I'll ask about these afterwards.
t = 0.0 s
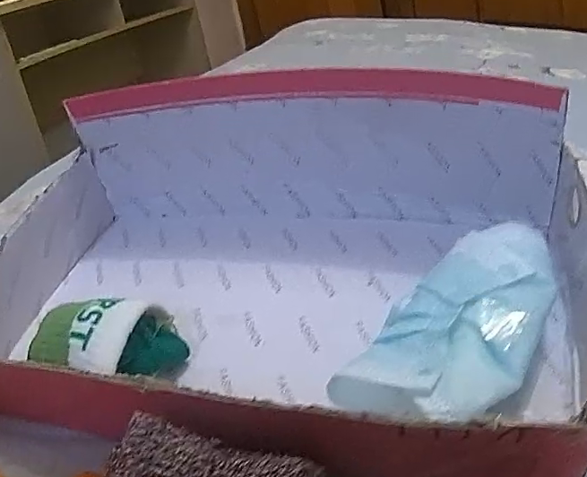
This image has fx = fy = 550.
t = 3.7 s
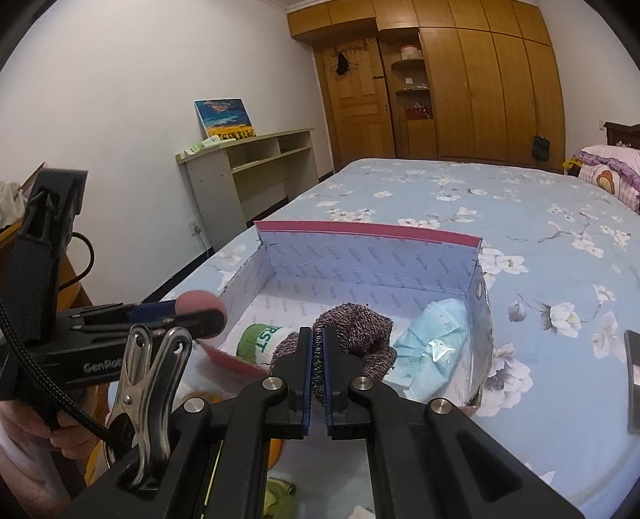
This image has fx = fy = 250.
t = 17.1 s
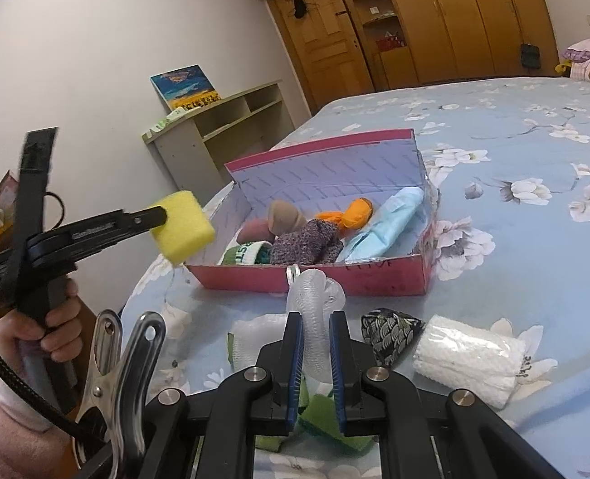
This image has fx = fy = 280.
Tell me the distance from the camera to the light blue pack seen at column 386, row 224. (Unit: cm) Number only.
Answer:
25.5
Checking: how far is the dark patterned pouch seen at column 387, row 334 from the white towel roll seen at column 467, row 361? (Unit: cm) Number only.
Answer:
6.1
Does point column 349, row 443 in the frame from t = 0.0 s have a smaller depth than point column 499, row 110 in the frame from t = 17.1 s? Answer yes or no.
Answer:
yes
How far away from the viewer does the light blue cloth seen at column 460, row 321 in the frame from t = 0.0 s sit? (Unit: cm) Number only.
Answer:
19.4
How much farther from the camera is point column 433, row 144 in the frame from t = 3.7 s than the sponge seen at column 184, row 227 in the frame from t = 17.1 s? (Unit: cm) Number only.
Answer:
215.2
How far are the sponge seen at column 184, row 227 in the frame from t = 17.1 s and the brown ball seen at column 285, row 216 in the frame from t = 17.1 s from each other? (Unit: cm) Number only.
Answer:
11.7
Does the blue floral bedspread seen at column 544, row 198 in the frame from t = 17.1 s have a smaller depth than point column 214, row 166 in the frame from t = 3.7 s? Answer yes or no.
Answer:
yes
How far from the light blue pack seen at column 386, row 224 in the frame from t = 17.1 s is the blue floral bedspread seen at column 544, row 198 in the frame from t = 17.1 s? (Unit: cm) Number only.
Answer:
20.2
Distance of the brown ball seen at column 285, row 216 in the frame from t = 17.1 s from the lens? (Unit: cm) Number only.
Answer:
32.1
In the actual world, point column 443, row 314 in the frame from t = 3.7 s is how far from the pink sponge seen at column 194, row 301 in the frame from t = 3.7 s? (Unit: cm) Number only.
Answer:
22.2
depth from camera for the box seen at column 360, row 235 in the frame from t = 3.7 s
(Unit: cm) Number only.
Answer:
27.6
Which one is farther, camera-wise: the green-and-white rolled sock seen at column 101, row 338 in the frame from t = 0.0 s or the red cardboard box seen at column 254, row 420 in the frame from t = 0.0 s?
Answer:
green-and-white rolled sock
